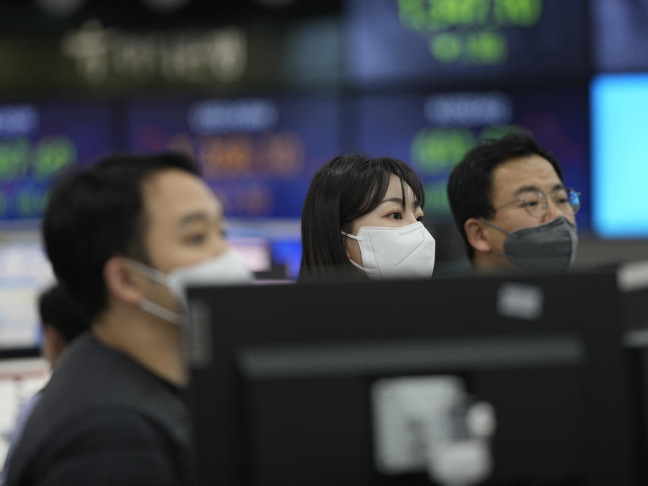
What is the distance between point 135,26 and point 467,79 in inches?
108

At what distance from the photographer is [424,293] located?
1822mm

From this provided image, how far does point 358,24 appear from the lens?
9.01 metres

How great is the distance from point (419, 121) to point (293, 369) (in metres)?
7.28

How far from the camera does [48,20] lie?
1124 cm

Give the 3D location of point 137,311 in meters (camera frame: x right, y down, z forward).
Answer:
(-0.26, 0.10, 2.53)

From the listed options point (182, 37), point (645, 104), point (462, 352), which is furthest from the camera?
point (182, 37)

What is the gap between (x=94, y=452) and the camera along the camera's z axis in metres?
2.12

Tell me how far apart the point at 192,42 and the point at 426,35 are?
206 centimetres

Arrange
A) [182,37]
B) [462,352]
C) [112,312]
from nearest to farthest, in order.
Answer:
[462,352], [112,312], [182,37]

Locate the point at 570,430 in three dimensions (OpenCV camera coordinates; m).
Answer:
(0.25, 0.19, 1.82)

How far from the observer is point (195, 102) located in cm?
961

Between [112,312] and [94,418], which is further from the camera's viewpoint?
[112,312]

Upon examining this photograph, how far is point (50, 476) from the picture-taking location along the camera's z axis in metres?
2.11

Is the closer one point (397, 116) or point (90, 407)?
point (90, 407)

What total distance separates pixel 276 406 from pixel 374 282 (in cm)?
17

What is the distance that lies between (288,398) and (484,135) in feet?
23.9

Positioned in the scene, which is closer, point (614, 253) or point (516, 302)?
point (516, 302)

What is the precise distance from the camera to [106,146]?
968 cm

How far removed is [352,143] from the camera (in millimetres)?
9171

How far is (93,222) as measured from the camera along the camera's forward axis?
253 cm

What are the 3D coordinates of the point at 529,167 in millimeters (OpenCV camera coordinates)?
(536, -198, 4700)

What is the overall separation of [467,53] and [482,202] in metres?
4.21
